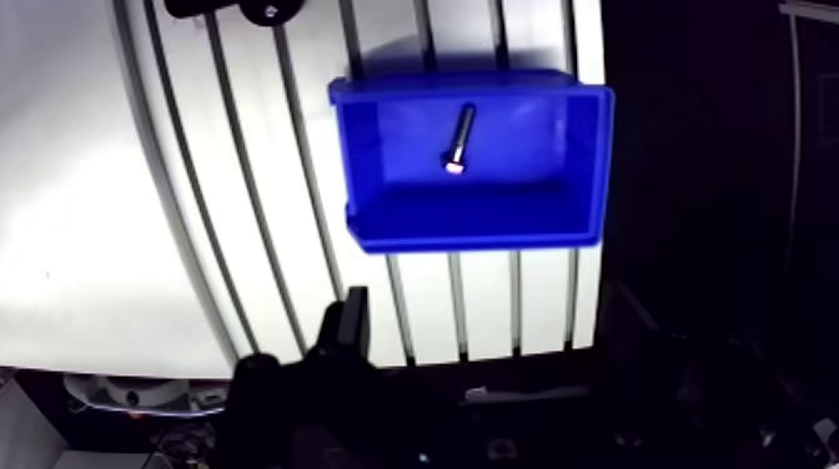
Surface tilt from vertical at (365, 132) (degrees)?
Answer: 28
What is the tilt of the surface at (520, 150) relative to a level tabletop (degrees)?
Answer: 1
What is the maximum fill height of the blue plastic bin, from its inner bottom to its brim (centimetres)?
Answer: 7.2
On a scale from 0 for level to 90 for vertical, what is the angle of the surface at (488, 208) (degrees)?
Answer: 84
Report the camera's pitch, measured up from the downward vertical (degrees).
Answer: 27
